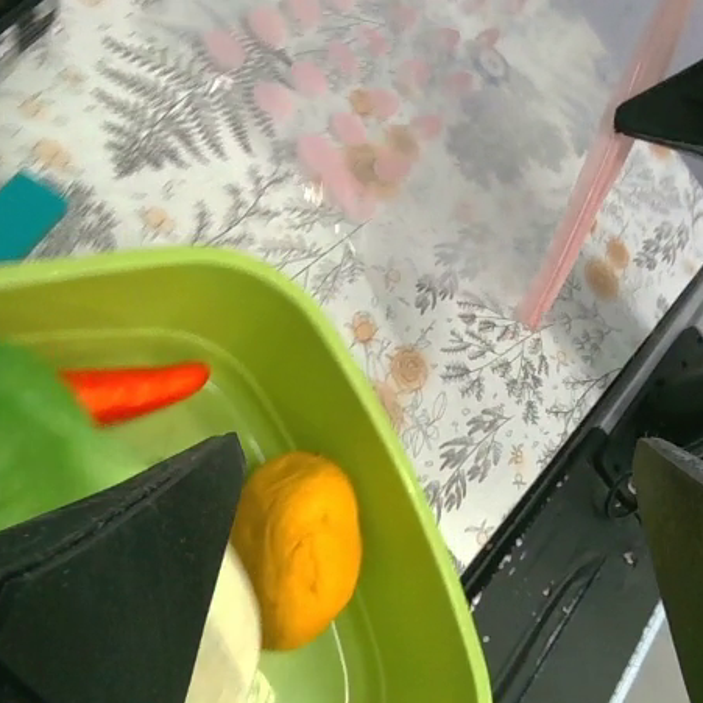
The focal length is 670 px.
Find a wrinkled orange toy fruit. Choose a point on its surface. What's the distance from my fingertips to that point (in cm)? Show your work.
Where the fingertips would meet: pixel (434, 453), depth ≈ 14.9 cm
Wrinkled orange toy fruit: pixel (296, 540), depth ≈ 28.9 cm
Ahead = object depth - fingertip depth = 28.9 - 14.9 = 14.0 cm
Right of the fingertips ≈ -6.1 cm
Down from the fingertips ≈ 5.5 cm
Total distance = √(ahead² + right² + down²) = √(14.0² + (-6.1)² + 5.5²) = 16.2 cm
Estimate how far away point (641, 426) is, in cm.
52.3
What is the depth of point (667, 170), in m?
0.683
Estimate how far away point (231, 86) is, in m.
0.418
